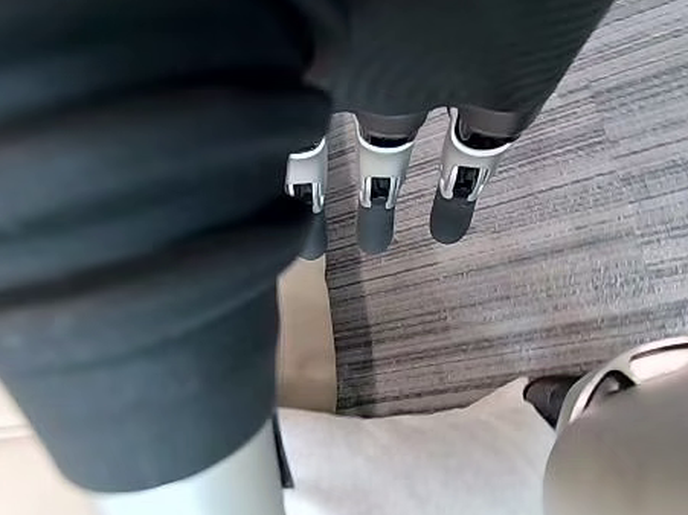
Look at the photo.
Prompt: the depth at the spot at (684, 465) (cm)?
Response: 12.9 cm.

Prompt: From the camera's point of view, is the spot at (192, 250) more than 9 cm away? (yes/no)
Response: no

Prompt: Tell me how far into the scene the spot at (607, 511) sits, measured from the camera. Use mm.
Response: About 143 mm.

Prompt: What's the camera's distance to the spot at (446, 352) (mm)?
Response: It's roughly 587 mm from the lens.

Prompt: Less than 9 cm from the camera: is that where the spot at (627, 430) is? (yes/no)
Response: no

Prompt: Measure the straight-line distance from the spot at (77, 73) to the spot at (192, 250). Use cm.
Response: About 1.9 cm, straight-line.

